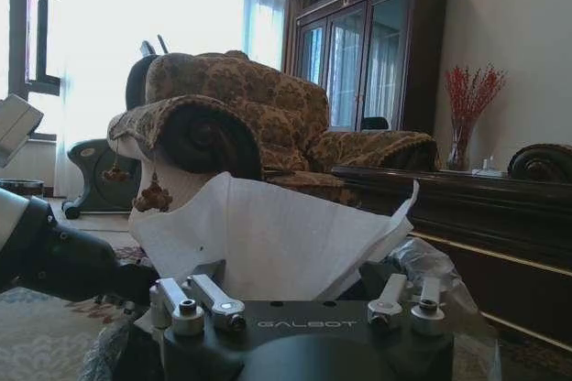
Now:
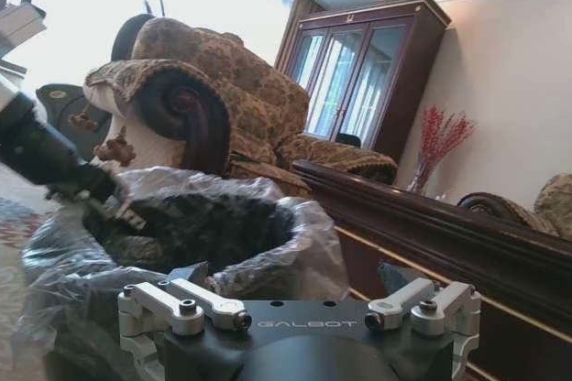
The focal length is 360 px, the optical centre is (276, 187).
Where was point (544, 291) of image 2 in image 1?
out of view
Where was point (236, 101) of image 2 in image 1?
[254, 116]
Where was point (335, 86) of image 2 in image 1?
[347, 73]
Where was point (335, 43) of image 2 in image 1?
[337, 30]
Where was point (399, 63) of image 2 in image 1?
[408, 32]
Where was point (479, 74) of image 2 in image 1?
[497, 20]
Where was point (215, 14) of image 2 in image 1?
[213, 35]
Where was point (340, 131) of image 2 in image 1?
[364, 116]
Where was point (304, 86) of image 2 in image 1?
[317, 81]
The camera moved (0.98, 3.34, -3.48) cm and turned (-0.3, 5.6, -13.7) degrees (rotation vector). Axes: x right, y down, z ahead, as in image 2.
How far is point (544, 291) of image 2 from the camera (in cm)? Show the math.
Match in image 1: out of view, so can't triangulate
Estimated depth ≈ 43.0 cm
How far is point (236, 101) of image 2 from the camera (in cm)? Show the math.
Match in image 1: (254, 116)
Lens distortion: small
Without the rotation = (254, 116) rotated by (0.3, -5.6, 13.7) degrees = (237, 106)
Parallax in y = 106 - 101 = 5 px, too small to triangulate
Estimated depth ≈ 166.1 cm
